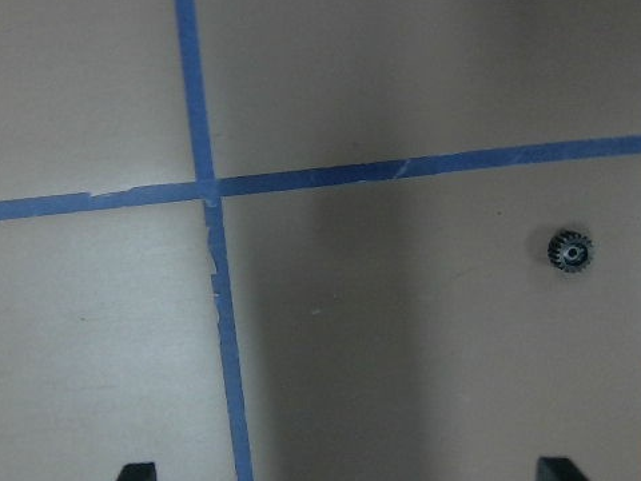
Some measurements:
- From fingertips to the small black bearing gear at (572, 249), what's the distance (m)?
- About 0.230 meters.
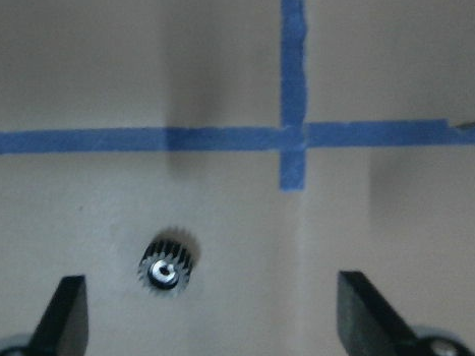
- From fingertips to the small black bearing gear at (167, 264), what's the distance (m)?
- About 0.041 meters.
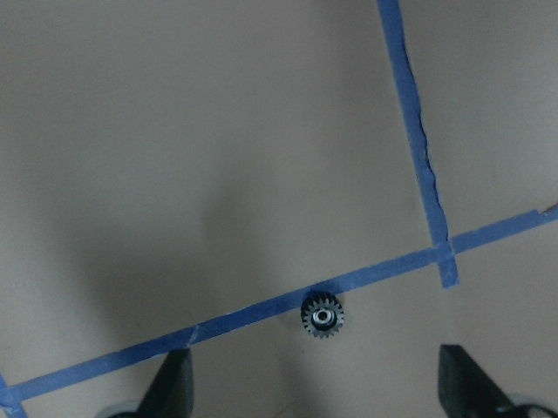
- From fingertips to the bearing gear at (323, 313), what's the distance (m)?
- About 0.051 meters.
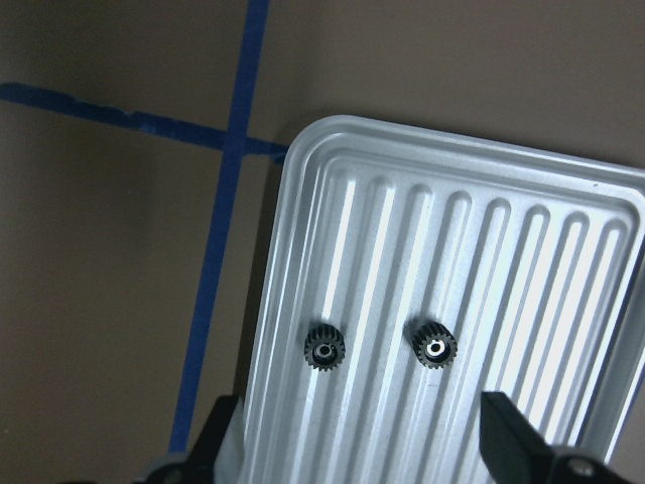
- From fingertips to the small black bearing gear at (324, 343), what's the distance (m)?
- About 0.085 meters.
